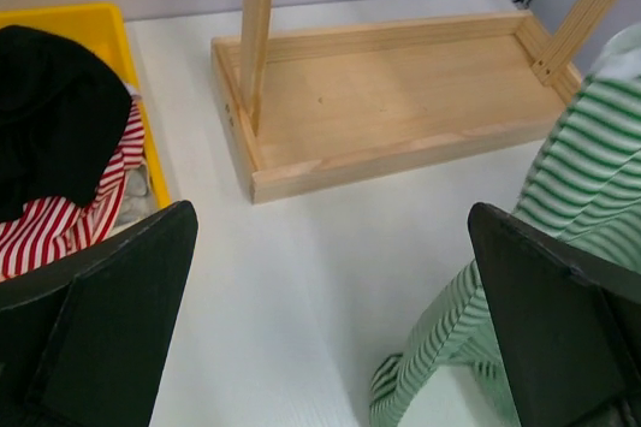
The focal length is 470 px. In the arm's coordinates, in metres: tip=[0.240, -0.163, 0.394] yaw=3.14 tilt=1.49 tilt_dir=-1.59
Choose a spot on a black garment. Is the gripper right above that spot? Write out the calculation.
Black garment: at (42, 108)
Spot straight below the gripper: (253, 398)
Gap right in the picture: about -0.218 m
Gap up in the picture: about 0.200 m
Picture right, in the arm's axes = (cos(yaw), sin(yaw)) = (cos(3.14), sin(3.14)) = (-1.000, 0.002)
Picture up, in the arm's axes = (-sin(yaw), cos(yaw)) = (-0.002, -1.000)
Move = gap right * picture right + gap up * picture up = -0.218 * (-1.000, 0.002) + 0.200 * (-0.002, -1.000) = (0.218, -0.200) m
Target = tip + move = (0.240, -0.163) + (0.218, -0.200) = (0.458, -0.363) m
Length of the move = sqrt(0.218^2 + (-0.200)^2) = 0.296 m
Lined up (within 0.02 m)? 0.296 >= 0.02, so no
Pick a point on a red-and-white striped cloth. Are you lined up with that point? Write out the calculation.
Red-and-white striped cloth: at (53, 229)
Spot straight below the gripper: (253, 398)
Gap right in the picture: about -0.193 m
Gap up in the picture: about 0.112 m
Picture right, in the arm's axes = (cos(yaw), sin(yaw)) = (cos(3.14), sin(3.14)) = (-1.000, 0.002)
Picture up, in the arm's axes = (-sin(yaw), cos(yaw)) = (-0.002, -1.000)
Move = gap right * picture right + gap up * picture up = -0.193 * (-1.000, 0.002) + 0.112 * (-0.002, -1.000) = (0.193, -0.112) m
Target = tip + move = (0.240, -0.163) + (0.193, -0.112) = (0.433, -0.275) m
Length of the move = sqrt(0.193^2 + (-0.112)^2) = 0.223 m
Lined up (within 0.02 m)? 0.223 >= 0.02, so no
